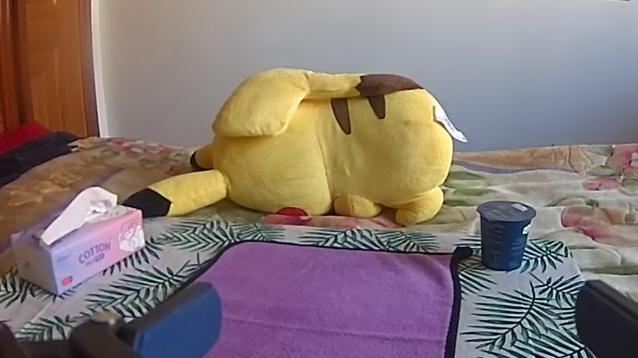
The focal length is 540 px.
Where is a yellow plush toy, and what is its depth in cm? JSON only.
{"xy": [352, 144], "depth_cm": 81.5}
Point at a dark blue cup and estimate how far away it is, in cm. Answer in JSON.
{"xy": [505, 222], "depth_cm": 59.1}
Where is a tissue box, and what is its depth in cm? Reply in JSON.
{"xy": [61, 265], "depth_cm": 49.4}
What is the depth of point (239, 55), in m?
1.86
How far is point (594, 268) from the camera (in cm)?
64.6
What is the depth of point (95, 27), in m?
1.86
